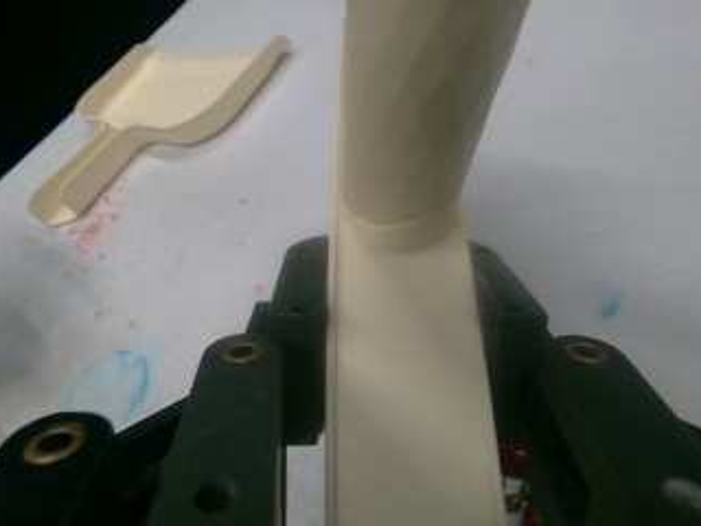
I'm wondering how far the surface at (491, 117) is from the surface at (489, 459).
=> The surface at (491, 117) lies at a distance from the surface at (489, 459) of about 185 millimetres.
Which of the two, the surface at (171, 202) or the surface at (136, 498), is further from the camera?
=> Between the surface at (136, 498) and the surface at (171, 202), the one that lies farther from the camera is the surface at (171, 202).
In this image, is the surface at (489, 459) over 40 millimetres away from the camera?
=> Yep
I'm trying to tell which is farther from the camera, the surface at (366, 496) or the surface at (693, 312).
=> Between the surface at (366, 496) and the surface at (693, 312), the object deeper in the scene is the surface at (693, 312).
